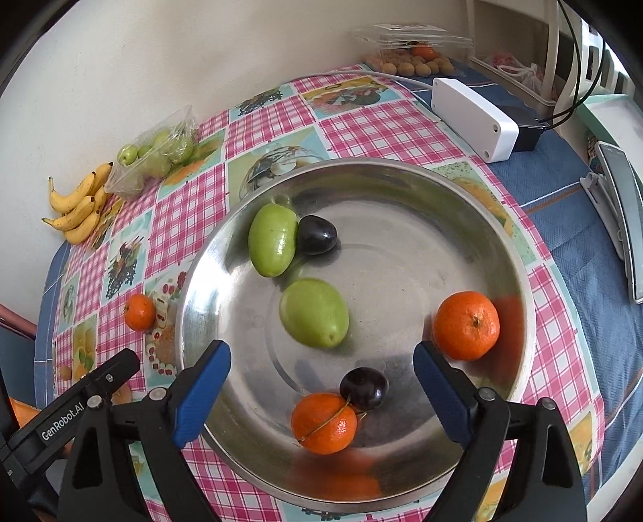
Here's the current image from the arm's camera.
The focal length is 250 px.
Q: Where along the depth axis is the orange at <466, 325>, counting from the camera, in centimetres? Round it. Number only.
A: 11
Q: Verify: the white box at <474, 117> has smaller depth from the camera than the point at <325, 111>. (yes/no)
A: Yes
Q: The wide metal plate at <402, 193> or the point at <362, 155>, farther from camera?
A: point at <362, 155>
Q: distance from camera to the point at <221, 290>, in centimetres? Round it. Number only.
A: 18
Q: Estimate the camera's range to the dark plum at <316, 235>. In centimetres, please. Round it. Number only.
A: 17
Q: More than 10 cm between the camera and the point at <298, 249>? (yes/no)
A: Yes
